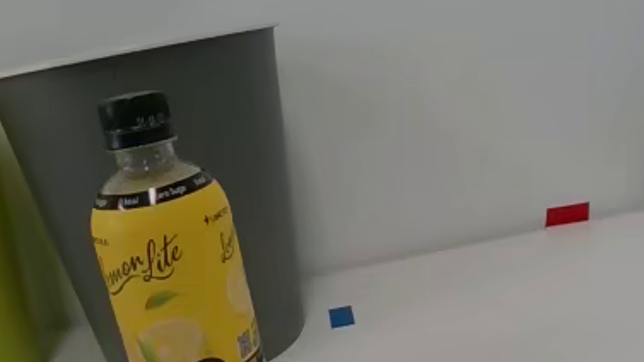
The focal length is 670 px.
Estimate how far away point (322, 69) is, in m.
0.578
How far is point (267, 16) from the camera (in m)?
0.555
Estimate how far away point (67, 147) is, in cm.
40.0
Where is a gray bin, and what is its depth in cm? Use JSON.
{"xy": [226, 106], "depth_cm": 41.6}
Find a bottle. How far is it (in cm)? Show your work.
Location: (169, 255)
Endpoints: (117, 320), (247, 290)
Size in the image = sqrt((247 - 117)^2 + (320 - 290)^2) = 133 px
Actual size: about 6.0 cm
Distance from the camera = focal length * actual size / size in the image = 670 * 6.0 / 133 = 30.2 cm
